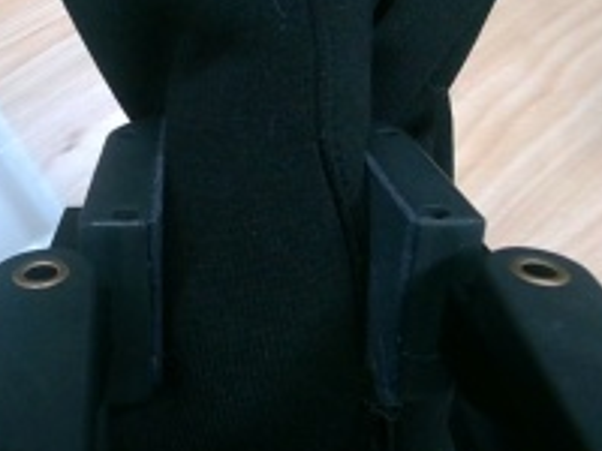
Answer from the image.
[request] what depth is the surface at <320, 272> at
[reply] Roughly 9.3cm from the viewpoint.
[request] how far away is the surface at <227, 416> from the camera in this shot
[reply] Approximately 9.2cm.
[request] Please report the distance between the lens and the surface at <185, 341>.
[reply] Maybe 9.0cm.
